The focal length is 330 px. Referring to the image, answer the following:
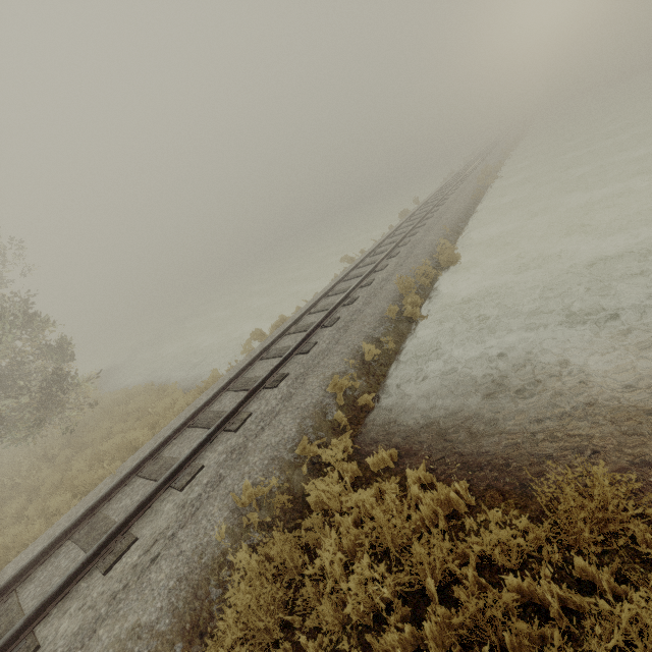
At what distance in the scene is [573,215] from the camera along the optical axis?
471 inches

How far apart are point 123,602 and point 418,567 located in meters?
4.00

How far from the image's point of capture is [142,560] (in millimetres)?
4789

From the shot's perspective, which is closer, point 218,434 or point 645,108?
point 218,434

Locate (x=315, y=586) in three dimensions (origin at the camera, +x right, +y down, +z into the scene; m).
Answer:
(-0.12, 3.02, 3.78)

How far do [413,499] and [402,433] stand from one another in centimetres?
142

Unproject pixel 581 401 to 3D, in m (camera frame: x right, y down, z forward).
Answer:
(3.61, 1.07, 4.61)

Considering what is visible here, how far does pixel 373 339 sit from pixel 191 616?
613 cm

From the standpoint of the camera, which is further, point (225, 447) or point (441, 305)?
point (441, 305)

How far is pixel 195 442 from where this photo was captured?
716 cm

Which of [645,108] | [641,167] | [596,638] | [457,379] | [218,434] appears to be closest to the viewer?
[596,638]

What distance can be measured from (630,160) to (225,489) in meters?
21.0

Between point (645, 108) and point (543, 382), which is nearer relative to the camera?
point (543, 382)

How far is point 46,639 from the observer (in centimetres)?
422

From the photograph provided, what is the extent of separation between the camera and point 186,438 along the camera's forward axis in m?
7.52

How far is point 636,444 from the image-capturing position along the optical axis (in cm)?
377

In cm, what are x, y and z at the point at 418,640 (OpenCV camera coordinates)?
(85, 290, 301)

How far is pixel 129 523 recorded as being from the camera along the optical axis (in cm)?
548

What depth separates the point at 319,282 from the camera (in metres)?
22.1

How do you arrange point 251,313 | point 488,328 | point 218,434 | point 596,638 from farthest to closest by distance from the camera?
point 251,313, point 488,328, point 218,434, point 596,638

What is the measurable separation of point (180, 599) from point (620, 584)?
4.72 metres
